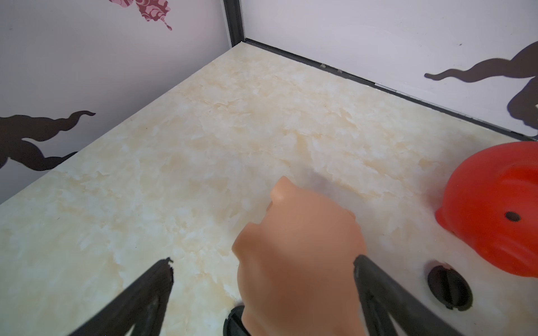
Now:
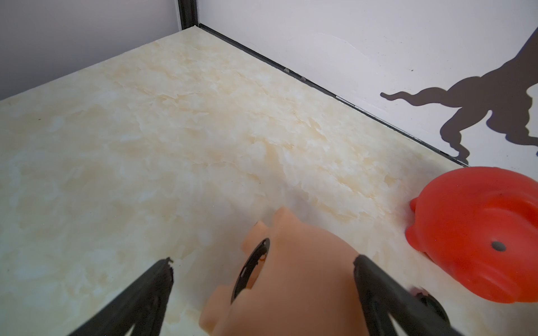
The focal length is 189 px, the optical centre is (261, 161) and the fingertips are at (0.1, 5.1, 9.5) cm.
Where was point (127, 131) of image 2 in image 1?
[195, 132]
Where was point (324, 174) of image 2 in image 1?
[350, 159]
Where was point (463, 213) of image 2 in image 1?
[480, 188]
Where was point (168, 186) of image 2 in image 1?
[222, 169]
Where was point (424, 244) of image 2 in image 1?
[450, 222]
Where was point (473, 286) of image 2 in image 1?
[491, 257]
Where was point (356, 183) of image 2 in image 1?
[384, 166]
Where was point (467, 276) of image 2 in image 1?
[485, 248]
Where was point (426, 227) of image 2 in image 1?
[449, 205]
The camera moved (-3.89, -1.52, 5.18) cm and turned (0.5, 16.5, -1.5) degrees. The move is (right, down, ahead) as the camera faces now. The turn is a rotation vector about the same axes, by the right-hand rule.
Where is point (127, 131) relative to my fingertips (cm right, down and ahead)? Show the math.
In image 1: (195, 132)
Lens distortion: small
Without the rotation = (195, 132) rotated by (-0.5, -16.5, 1.5) degrees = (126, 126)
Shift in y = 126 - 131 = -5 px, too small to triangulate
Estimated depth ≈ 24.1 cm
Right of the camera ≈ -17.2 cm
Down from the camera ≈ -3.6 cm
From the fingertips = (right, down, depth) - fingertips = (-17.2, -3.6, 24.1) - (0.1, 5.1, 9.5) = (-17.3, -8.7, 14.6) cm
Between the fingers? no
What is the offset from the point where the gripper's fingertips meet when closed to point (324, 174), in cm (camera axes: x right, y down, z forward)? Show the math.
In image 1: (350, 159)
Lens distortion: small
Without the rotation = (350, 159) rotated by (-0.5, -16.5, 1.5) degrees = (290, 162)
Shift in x = 290 - 324 = -34 px
Pixels from centre = 290 - 261 = 29 px
Depth = (focal length × move right - pixels from centre × move ahead) / shift = (189 × (-3.89) - 29 × 5.18) / (-34) = (-735.21 - 150.22) / (-34) = -885.43 / (-34) = 26.0 cm
Right of the camera = (x - centre x) × depth / focal length = (324 - 261) × 26.0 / 189 = 8.7 cm
Down from the camera = (y - centre y) × depth / focal length = (174 - 161) × 26.0 / 189 = 1.8 cm
From the fingertips = (right, down, depth) - fingertips = (8.7, 1.8, 26.0) - (0.1, 5.1, 9.5) = (8.6, -3.3, 16.5) cm
Between the fingers? no
